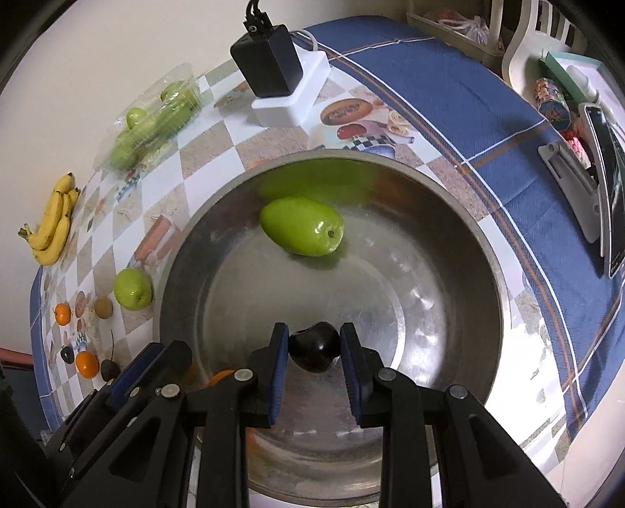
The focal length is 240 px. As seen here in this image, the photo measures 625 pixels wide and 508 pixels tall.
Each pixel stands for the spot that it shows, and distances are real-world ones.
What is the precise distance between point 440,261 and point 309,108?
0.618ft

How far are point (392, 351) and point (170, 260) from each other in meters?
0.170

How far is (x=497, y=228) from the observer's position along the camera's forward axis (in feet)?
0.456

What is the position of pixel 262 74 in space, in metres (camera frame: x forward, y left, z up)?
(0.152, 0.042, 0.166)

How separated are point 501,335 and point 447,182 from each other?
0.118 metres

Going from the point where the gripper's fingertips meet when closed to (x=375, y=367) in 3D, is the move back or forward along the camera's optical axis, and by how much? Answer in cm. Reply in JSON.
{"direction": "back", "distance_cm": 4.3}

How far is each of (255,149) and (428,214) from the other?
6.54 inches

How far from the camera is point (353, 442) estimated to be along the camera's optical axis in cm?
13.1

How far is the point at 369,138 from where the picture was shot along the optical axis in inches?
7.10

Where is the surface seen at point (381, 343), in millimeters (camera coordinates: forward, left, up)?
(144, -45, -48)

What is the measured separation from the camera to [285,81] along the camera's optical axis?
15.9 cm

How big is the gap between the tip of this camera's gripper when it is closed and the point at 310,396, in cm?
5.2

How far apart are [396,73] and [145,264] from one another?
0.350 m

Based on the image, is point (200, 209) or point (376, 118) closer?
point (200, 209)

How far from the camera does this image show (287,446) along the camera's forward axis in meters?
0.138

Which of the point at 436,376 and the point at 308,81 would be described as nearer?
the point at 436,376

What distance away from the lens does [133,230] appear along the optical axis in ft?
0.735

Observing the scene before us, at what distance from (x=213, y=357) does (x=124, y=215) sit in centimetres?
22.9

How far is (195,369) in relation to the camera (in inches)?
6.14

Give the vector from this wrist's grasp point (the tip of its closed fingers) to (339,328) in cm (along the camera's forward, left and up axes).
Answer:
(2.4, -1.7, -0.2)

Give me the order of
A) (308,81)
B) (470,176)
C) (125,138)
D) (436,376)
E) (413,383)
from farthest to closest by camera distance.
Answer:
(125,138) → (308,81) → (470,176) → (436,376) → (413,383)

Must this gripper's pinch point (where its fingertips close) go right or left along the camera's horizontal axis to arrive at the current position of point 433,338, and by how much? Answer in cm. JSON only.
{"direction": "right", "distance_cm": 7.7}

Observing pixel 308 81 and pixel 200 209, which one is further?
pixel 308 81

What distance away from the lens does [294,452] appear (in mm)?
134

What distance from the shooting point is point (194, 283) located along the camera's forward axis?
170mm

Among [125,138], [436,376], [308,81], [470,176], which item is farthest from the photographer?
[125,138]

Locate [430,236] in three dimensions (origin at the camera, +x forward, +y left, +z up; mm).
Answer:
(141, -77, 21)
